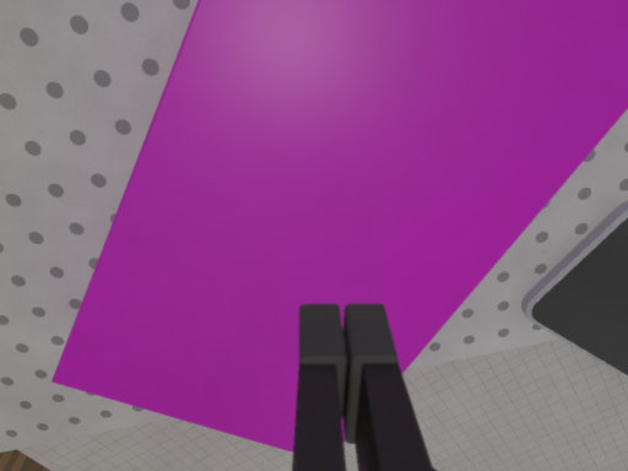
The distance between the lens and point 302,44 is 12.9 cm.
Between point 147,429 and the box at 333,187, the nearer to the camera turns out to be the box at 333,187.
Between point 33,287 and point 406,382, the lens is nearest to point 33,287.
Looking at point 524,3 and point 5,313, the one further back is point 5,313.
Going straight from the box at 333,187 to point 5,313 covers 17.0 cm.
